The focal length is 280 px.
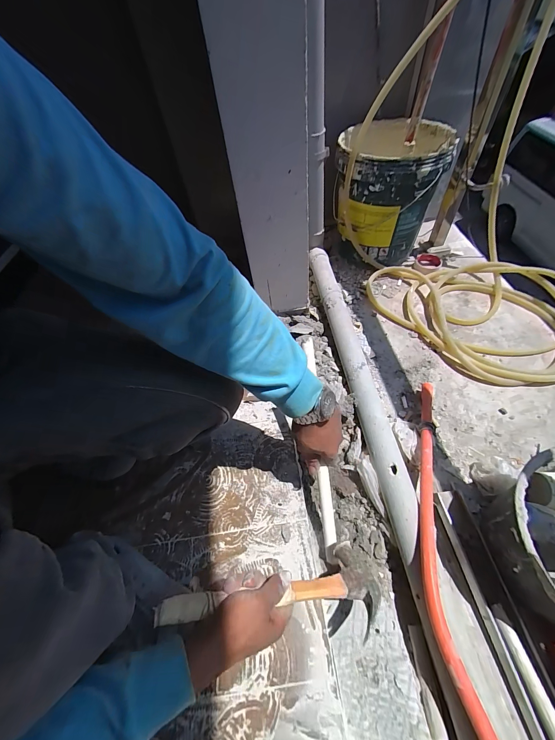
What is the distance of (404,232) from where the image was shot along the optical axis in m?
0.85

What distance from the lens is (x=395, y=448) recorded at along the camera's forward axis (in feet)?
1.78

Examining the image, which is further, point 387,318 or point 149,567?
point 387,318

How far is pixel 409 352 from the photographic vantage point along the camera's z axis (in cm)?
76.1

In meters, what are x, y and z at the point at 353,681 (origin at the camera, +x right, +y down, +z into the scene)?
(0.108, 0.440, 0.398)

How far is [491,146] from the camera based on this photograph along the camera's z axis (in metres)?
0.76

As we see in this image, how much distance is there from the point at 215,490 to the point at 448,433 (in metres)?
0.52

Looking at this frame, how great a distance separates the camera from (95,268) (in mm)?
232

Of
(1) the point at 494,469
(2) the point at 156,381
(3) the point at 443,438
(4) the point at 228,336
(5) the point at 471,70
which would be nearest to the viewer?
(4) the point at 228,336

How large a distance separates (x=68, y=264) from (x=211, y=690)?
0.57 m

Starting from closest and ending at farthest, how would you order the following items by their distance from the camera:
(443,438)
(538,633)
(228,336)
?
(228,336) < (538,633) < (443,438)

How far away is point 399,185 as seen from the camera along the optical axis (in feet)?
2.37

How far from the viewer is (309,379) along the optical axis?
15.83 inches

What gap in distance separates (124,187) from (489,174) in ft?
3.20

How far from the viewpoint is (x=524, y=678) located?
0.38 metres

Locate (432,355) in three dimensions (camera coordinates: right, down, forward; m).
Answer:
(0.410, -0.037, 0.745)

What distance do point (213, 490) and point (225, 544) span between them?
96 mm

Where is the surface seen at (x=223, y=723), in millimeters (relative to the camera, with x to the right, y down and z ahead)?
(-72, 476, 379)

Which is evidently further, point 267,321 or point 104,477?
point 104,477

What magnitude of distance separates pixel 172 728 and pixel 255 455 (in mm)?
378

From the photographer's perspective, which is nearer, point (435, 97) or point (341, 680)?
point (341, 680)

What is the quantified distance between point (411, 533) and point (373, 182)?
807 millimetres

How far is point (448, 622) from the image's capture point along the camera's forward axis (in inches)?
15.21
